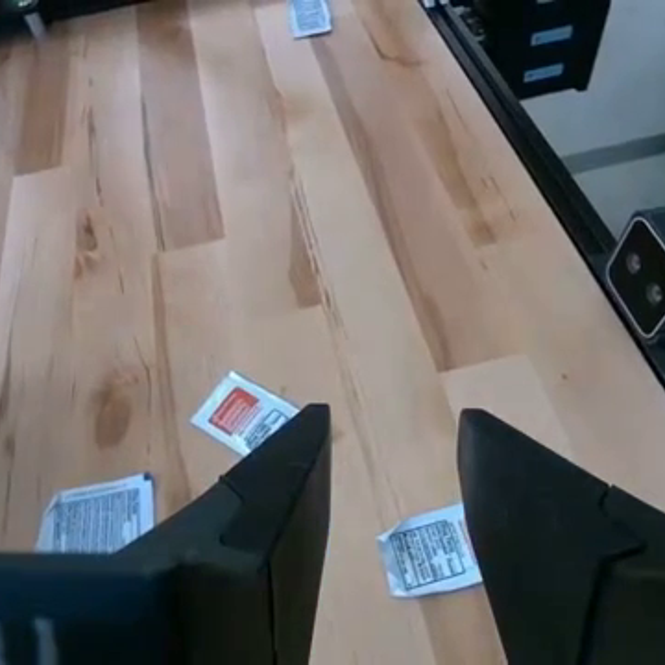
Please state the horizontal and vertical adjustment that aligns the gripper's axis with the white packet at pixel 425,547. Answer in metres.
The offset is 0.020 m right and 0.105 m down.
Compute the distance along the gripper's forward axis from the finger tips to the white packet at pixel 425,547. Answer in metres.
Estimated 0.100 m.
